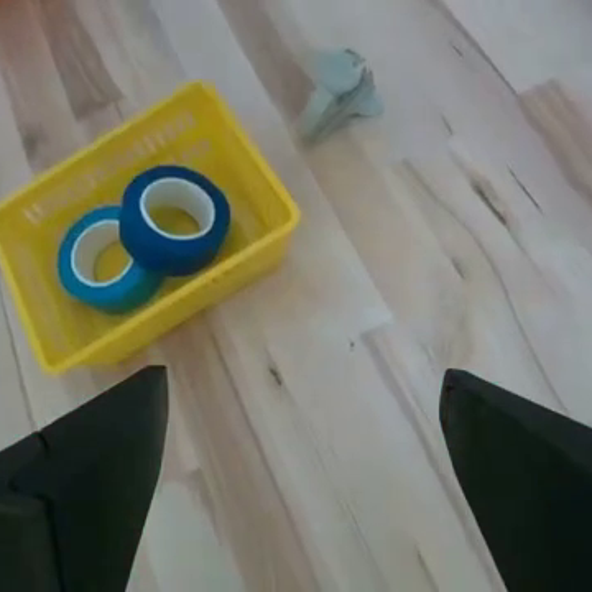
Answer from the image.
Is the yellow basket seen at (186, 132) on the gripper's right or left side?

Left

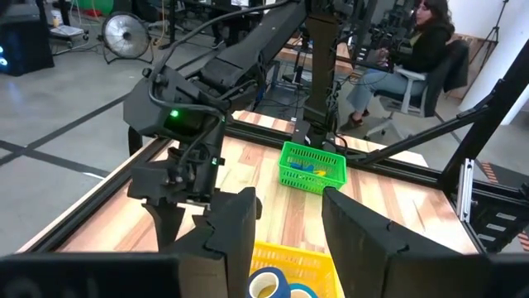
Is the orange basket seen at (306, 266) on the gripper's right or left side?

Right

